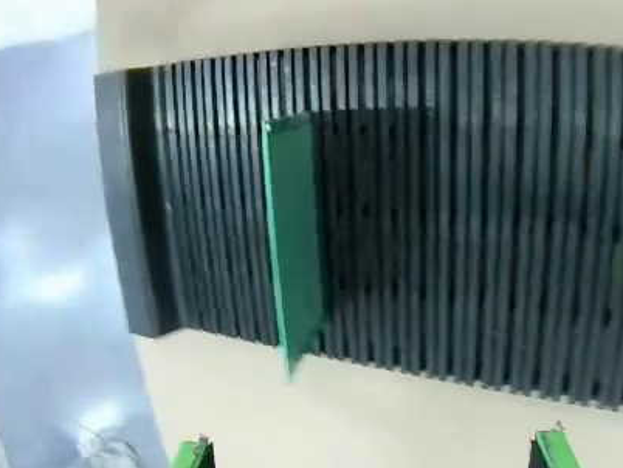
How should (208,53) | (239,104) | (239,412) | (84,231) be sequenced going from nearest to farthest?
(239,104)
(208,53)
(239,412)
(84,231)

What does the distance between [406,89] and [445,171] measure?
4.5 cm

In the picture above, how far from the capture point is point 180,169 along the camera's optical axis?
34.9 centimetres

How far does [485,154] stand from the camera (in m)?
0.255

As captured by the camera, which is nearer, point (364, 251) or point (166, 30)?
point (364, 251)

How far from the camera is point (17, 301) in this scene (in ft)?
7.179

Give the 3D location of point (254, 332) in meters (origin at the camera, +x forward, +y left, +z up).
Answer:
(0.354, 0.037, -0.062)

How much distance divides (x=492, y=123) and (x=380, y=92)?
0.058m

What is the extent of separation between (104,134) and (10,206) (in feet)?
6.591

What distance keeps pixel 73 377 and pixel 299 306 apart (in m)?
2.136

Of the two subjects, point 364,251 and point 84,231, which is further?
point 84,231

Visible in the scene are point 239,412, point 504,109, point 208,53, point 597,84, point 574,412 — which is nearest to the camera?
point 597,84

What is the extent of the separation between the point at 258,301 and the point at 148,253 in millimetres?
81

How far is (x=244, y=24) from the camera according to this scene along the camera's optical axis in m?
0.328

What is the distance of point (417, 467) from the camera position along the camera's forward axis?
34.2 cm

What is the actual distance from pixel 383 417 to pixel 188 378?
171mm

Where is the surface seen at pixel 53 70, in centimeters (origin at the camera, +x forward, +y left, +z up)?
(172.0, 87.7, 56.2)

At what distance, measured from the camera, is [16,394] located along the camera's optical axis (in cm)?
246.5

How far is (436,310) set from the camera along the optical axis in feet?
0.942

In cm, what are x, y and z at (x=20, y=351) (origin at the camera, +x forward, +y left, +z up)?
(229.7, 133.8, -49.5)

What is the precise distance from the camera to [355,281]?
30.9 centimetres

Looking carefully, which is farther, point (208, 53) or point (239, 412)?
point (239, 412)

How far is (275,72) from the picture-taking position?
11.79 inches
